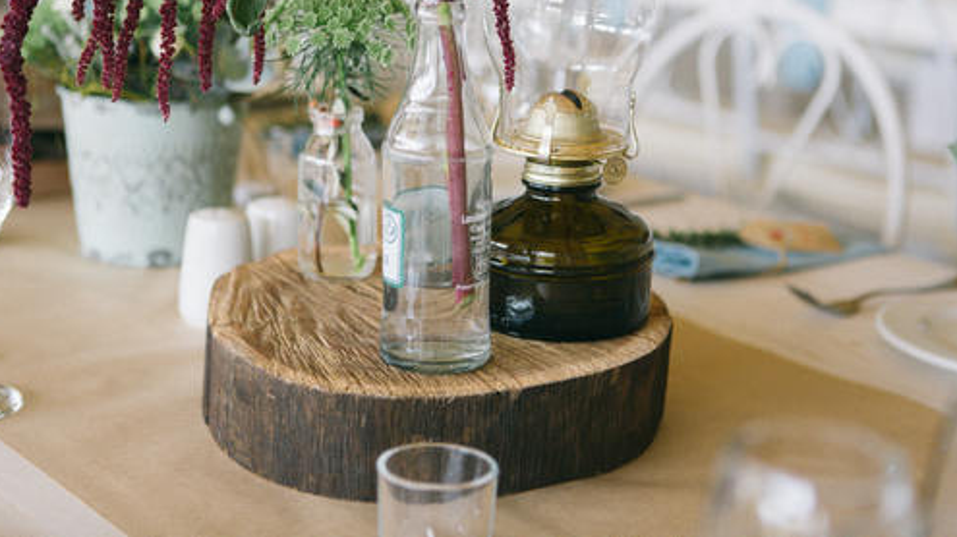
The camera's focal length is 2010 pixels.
<question>Range to the oil lamp located at (571, 74)?</question>
<answer>about 1.185 m</answer>
<question>Please determine whether the tree stump slice located at (374, 406) is closer to the camera than the white ceramic planter located at (145, 174).</question>
<answer>yes</answer>
<question>please estimate depth for the clear glass bottle located at (435, 203)</question>
<answer>about 1.024 m</answer>
<question>need distance the oil lamp located at (571, 74) to the tree stump slice located at (374, 406)</question>
<answer>about 0.271 m</answer>
<question>Compare the surface at (432, 275) with the surface at (308, 267): which one is closer to the camera?</question>
<answer>the surface at (432, 275)</answer>
